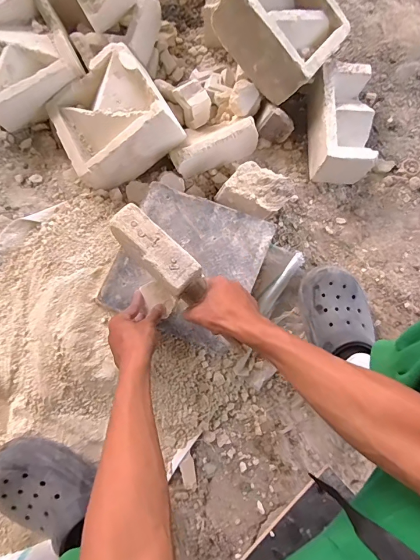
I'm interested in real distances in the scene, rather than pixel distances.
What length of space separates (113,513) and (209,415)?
339 mm

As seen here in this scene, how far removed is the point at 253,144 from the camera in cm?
71.7

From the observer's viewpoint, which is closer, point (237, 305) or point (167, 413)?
point (237, 305)

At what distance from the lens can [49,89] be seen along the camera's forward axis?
2.224ft

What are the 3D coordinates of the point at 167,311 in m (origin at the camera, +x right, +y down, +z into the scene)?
(-0.071, 0.053, 0.591)

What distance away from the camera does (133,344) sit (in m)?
0.478

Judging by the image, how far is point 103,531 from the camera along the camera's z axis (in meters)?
0.292

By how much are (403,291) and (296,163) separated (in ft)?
1.106

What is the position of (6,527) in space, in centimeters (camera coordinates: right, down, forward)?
(-32.9, 40.1, 57.8)

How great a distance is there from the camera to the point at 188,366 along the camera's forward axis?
0.622 m

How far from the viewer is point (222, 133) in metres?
0.671

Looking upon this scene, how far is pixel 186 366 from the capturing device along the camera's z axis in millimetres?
621

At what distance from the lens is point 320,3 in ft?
2.220

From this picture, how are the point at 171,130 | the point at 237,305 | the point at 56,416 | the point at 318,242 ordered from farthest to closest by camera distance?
the point at 318,242
the point at 171,130
the point at 56,416
the point at 237,305

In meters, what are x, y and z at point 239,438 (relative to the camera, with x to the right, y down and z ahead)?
(0.052, 0.283, 0.637)

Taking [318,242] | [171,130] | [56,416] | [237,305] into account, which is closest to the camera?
[237,305]

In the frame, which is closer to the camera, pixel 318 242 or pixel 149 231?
pixel 149 231

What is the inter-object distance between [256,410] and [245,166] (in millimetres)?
442

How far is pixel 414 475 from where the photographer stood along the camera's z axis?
30.7 centimetres

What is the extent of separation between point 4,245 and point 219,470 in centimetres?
56.5

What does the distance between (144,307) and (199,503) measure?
0.348 m

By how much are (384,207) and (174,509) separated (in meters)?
0.690

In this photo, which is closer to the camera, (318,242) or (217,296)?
(217,296)
